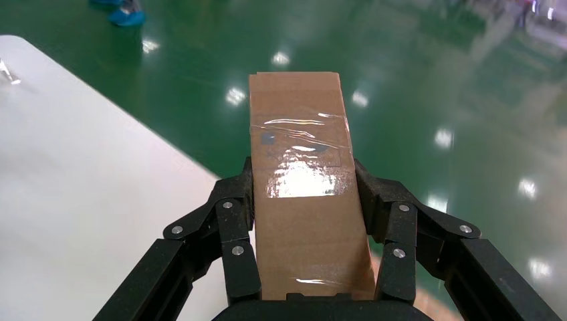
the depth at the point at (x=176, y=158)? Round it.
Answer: 0.76 m.
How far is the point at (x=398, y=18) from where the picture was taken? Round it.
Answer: 1.35 m.
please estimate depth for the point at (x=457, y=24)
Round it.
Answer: 1.41 m.
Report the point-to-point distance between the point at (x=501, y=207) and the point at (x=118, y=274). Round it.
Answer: 0.99 m.
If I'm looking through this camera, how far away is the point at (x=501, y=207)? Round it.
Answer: 0.83 m.
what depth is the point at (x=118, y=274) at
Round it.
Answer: 0.58 m.
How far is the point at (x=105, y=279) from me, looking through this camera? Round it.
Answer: 0.58 m.
